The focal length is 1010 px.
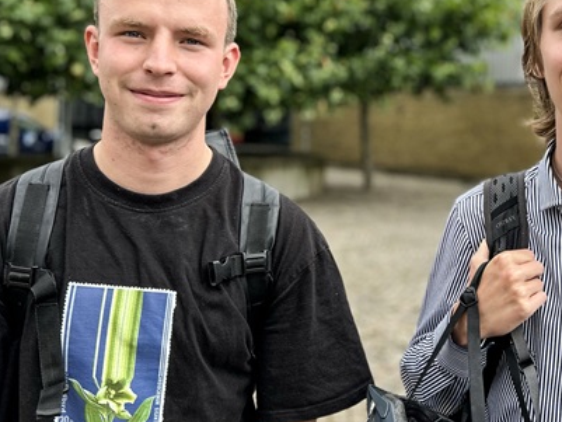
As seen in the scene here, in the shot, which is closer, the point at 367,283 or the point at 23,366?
the point at 23,366

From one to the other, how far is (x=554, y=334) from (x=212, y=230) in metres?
0.70

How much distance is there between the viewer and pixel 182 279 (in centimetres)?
197

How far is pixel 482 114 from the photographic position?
853 inches

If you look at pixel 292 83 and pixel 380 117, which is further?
pixel 380 117

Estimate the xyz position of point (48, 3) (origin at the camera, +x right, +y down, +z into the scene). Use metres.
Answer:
(-2.96, -2.65, 13.10)

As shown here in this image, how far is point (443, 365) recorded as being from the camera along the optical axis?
6.59 ft

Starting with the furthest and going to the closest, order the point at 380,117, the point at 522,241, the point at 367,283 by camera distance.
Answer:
the point at 380,117, the point at 367,283, the point at 522,241

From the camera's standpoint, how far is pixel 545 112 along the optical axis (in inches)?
83.6

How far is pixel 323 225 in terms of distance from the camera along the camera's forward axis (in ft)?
47.3

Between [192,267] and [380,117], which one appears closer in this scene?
[192,267]

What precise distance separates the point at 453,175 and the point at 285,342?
21.0 meters

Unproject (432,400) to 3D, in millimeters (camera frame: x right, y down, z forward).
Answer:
(313, 391, 2070)

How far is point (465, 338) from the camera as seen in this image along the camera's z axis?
1949mm

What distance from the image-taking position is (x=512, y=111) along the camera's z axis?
2080cm

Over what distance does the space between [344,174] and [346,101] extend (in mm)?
8413

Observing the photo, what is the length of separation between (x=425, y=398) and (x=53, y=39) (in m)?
11.7

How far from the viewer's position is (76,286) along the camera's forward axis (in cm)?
197

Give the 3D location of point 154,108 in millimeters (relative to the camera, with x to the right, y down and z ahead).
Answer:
(-245, -200, 1985)

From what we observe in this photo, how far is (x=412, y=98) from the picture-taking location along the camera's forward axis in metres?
23.9

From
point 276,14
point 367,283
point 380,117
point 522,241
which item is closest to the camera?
point 522,241

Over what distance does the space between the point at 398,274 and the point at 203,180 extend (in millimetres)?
8778

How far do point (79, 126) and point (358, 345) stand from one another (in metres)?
28.8
